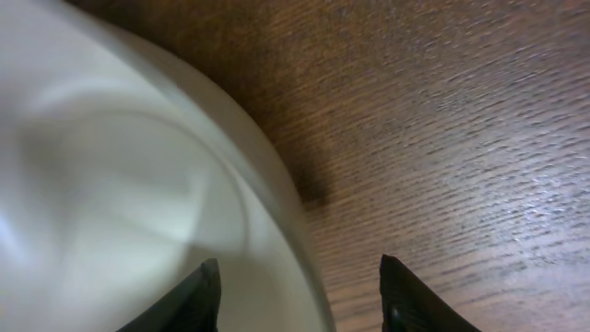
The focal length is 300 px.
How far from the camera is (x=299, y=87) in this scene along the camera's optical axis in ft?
0.357

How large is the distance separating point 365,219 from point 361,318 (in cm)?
5.3

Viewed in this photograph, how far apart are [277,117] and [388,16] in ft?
0.168

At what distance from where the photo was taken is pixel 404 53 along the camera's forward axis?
10.1 centimetres

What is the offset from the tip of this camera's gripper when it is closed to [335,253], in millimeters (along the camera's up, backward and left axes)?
(-4, -36, -19)

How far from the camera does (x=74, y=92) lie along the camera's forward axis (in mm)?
118

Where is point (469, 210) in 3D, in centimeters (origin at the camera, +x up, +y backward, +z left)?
(-1.8, -11.7, -7.0)

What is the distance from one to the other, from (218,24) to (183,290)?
0.086 metres

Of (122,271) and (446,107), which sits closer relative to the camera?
(446,107)

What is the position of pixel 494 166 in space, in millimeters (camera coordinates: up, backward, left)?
(-1, -110, -75)

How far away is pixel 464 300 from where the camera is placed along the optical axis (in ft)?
0.428

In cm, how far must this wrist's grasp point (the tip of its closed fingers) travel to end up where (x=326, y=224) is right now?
3.6

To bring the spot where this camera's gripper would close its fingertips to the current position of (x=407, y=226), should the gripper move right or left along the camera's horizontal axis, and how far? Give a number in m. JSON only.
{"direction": "right", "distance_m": 0.047}

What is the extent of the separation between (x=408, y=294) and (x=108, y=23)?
0.132 meters

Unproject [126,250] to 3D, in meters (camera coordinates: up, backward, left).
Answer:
(-0.041, -0.143, 0.080)

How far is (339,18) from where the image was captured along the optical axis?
0.100 meters

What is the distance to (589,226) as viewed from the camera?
0.370 feet

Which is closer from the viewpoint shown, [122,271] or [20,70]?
[20,70]

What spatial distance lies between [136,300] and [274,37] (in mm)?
144

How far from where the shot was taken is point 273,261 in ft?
0.429

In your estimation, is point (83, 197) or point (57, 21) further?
point (83, 197)

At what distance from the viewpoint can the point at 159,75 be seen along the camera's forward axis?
0.352 feet

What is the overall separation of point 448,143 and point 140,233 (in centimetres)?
13.7

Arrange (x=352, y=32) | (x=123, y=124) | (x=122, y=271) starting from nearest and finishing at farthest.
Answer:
(x=352, y=32) → (x=123, y=124) → (x=122, y=271)

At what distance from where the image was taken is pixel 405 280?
0.076 m

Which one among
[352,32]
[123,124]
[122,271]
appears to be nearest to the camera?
[352,32]

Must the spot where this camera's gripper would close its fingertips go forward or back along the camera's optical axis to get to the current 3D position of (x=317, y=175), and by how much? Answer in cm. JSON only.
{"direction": "forward", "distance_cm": 2.5}
